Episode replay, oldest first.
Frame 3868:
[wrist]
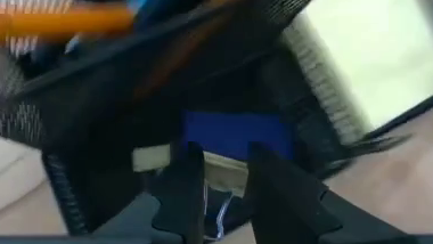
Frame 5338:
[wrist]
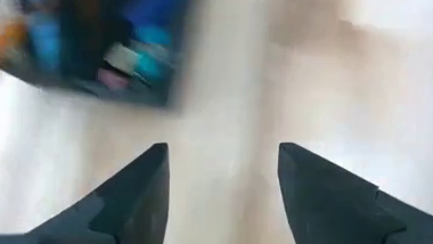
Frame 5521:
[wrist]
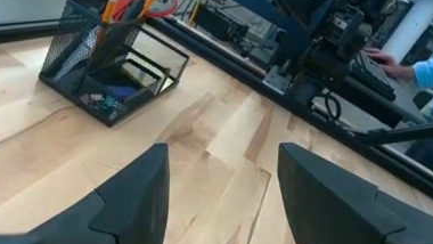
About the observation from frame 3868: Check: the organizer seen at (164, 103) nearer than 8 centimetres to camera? nope
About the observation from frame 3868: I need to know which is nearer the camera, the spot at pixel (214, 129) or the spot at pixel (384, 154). spot at pixel (214, 129)
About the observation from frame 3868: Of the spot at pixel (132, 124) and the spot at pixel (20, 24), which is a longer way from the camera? spot at pixel (132, 124)
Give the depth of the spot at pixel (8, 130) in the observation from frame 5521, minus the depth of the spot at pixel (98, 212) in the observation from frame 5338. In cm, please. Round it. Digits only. 21
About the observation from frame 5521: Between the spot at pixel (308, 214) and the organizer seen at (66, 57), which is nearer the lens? spot at pixel (308, 214)
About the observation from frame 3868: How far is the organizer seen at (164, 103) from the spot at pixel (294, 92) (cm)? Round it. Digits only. 6
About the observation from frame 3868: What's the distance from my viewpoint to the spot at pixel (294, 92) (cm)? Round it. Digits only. 17
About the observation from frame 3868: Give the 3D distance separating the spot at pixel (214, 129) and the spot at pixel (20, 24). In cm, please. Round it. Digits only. 10
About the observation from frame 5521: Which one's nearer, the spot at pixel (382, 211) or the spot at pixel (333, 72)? spot at pixel (382, 211)
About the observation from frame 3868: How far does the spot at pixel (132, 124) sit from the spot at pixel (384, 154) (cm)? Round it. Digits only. 12
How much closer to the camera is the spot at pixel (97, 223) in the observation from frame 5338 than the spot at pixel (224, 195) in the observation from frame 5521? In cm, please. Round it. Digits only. 30
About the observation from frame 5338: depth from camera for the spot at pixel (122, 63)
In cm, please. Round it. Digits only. 23
